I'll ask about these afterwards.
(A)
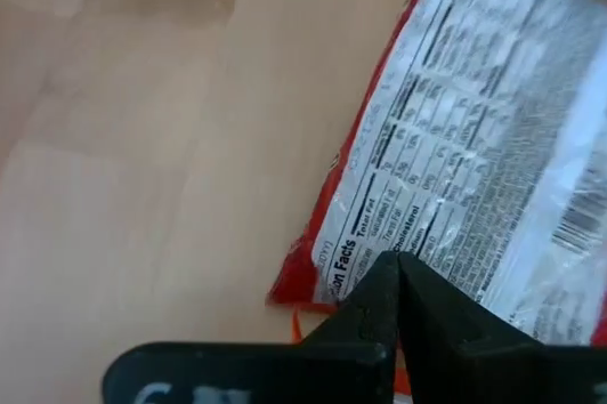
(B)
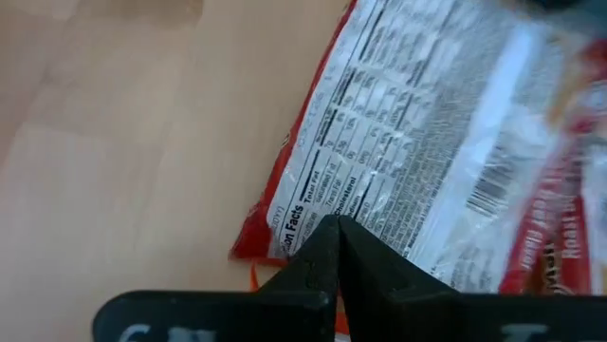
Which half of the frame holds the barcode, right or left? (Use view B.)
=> Right
